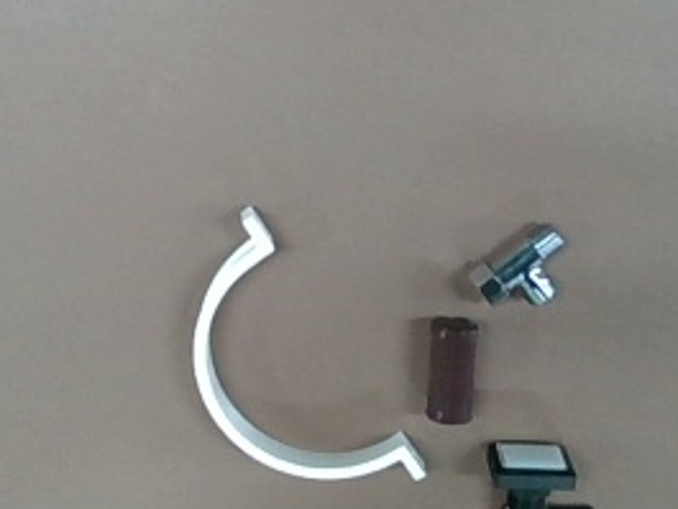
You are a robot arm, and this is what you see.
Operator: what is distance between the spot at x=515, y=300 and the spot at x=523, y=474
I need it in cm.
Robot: Approximately 11 cm.
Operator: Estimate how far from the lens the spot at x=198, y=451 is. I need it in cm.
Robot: That's 65 cm.
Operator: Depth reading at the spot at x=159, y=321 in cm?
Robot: I'd estimate 62 cm.
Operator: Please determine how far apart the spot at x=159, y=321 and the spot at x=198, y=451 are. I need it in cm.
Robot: I get 9 cm.
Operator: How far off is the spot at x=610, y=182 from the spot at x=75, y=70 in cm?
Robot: Roughly 33 cm.
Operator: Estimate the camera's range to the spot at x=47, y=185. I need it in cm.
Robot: Depth: 60 cm.
